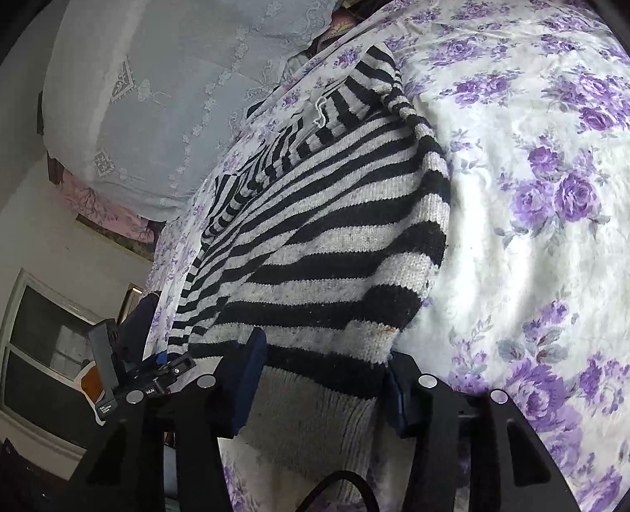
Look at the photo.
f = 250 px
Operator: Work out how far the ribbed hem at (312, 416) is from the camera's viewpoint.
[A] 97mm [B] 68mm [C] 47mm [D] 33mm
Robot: A
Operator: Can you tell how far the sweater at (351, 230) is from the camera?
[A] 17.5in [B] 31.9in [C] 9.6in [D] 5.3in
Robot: D
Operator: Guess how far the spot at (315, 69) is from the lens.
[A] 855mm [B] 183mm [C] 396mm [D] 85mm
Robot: C
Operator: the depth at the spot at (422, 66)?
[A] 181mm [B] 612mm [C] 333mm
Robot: A
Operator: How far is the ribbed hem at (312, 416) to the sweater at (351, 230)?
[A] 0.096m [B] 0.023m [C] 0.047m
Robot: A
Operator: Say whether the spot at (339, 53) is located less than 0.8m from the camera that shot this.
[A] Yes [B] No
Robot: A
